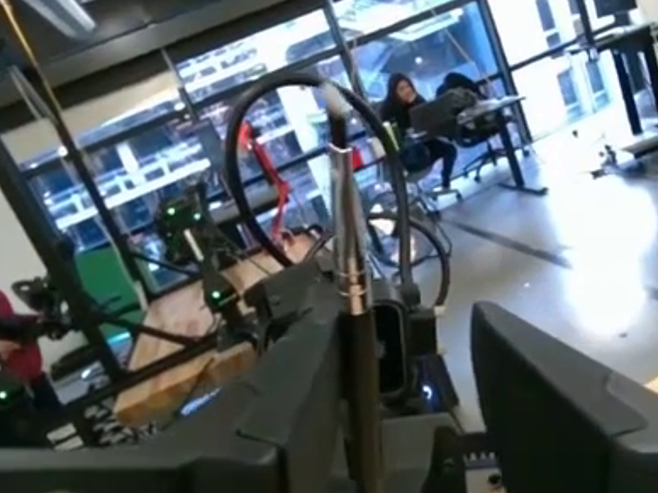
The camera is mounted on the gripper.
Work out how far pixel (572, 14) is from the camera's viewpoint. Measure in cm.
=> 460.7cm.
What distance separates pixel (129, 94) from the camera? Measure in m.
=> 4.548m.
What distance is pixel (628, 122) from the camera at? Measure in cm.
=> 426.8cm.
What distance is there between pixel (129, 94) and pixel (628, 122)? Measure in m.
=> 4.047m.
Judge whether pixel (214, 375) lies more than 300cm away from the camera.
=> Nope.
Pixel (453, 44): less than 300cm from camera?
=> Nope.
